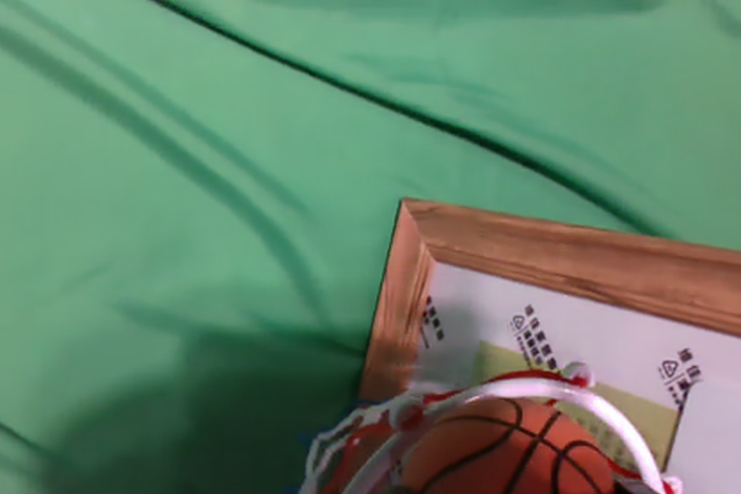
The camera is 421 millimeters above the table.
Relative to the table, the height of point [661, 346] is 159 millimeters.
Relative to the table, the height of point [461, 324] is 52 millimeters.
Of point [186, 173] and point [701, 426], point [701, 426] is higher.
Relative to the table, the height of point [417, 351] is 25 millimeters.
